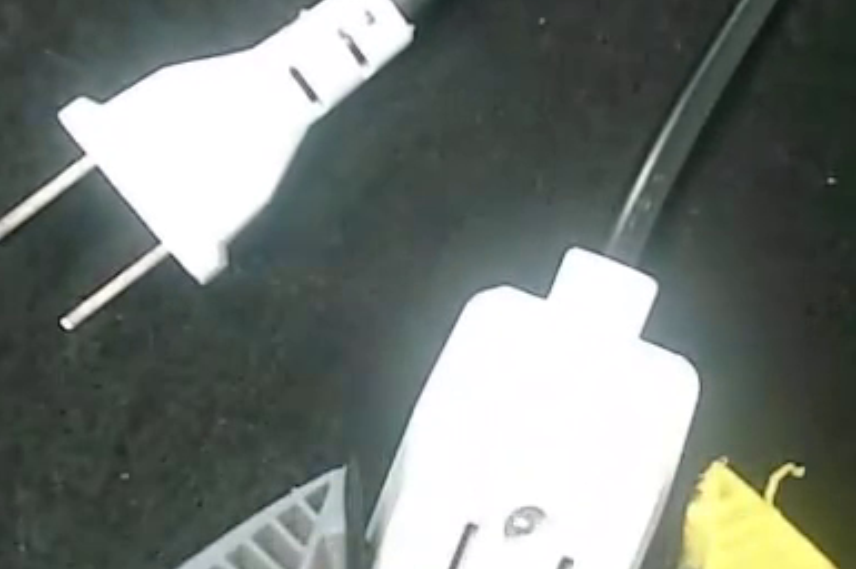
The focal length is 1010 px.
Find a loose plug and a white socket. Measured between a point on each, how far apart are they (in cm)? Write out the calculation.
Loose plug: pixel (221, 116), depth ≈ 11.8 cm
White socket: pixel (541, 398), depth ≈ 12.0 cm
Offset in the image plane ≈ 5.0 cm
Depth offset = 12.0 - 11.8 = 0.2 cm
Total distance = √(offset in the image plane² + depth offset²) = √(5.0² + 0.2²) = 5.0 cm
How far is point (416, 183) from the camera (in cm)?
13.3
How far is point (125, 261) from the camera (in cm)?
13.0
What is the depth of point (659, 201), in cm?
13.5
